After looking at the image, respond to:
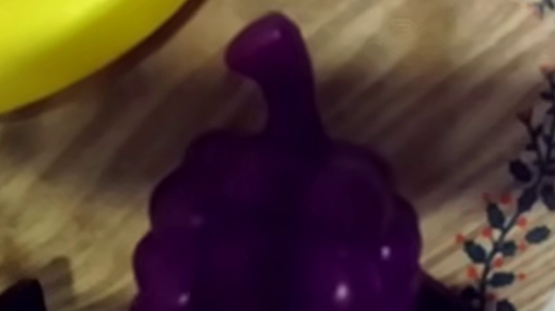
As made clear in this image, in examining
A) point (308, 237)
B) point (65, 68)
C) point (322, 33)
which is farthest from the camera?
point (322, 33)

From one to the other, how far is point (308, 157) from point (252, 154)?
1.1 centimetres

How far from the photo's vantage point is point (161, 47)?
0.14 meters

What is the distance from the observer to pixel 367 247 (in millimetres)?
98

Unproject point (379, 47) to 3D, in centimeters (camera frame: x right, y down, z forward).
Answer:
(2.8, -2.9, 14.1)

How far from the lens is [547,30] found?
131mm

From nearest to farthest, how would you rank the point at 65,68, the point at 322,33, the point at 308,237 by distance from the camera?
the point at 308,237 < the point at 65,68 < the point at 322,33

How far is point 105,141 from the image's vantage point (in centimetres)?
15.1

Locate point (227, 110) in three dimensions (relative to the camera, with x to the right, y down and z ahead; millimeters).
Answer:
(-14, -12, 147)

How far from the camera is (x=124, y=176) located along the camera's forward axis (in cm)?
15.3

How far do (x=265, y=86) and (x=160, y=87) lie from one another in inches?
2.08

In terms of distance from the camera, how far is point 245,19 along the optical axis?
0.467 feet

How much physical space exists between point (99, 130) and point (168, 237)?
2.36 inches

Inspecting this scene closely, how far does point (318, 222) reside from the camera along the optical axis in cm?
9.6

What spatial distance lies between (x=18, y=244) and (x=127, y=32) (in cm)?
8.7

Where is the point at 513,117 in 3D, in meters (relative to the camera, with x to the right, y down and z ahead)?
(0.066, -0.011, 0.137)

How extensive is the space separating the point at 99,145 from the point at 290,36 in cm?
7.5

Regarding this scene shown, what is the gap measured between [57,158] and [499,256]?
0.14m

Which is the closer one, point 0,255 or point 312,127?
point 312,127

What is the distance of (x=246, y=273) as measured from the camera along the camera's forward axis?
0.315 feet

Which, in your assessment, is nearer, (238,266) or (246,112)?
(238,266)

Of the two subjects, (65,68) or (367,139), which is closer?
(65,68)

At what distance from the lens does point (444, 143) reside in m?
0.14
